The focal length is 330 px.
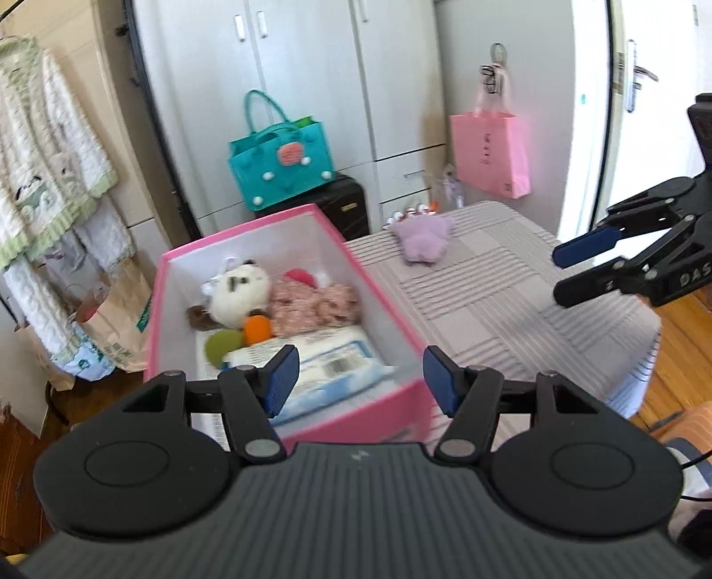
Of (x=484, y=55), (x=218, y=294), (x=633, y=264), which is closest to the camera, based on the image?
(x=633, y=264)

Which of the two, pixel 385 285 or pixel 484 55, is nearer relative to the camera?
pixel 385 285

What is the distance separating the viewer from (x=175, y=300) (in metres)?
0.36

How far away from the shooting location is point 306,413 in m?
0.29

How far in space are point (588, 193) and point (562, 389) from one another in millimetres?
1034

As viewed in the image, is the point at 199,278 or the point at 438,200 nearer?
the point at 199,278

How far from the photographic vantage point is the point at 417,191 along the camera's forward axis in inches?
55.98

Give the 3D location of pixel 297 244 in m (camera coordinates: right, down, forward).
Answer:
(-0.081, -0.040, 0.434)

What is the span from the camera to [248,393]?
86 millimetres

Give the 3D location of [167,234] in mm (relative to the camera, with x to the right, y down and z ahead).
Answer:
(-772, -165, 1186)

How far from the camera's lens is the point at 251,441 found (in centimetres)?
6.2

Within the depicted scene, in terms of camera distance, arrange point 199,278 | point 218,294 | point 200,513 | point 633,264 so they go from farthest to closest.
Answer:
point 199,278 > point 218,294 > point 633,264 > point 200,513

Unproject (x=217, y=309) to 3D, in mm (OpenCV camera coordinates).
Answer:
(-165, 41, 366)

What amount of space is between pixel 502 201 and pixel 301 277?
947 mm

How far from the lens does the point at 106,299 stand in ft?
2.78

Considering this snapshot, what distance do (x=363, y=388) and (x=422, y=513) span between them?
0.870 feet

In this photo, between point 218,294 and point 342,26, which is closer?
point 218,294

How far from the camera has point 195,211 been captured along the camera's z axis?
1065 mm

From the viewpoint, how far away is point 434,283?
43.5 cm

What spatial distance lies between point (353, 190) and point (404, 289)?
0.69 meters

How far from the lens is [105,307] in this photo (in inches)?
33.19

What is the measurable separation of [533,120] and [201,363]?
3.390 feet

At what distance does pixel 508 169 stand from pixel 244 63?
0.91 metres
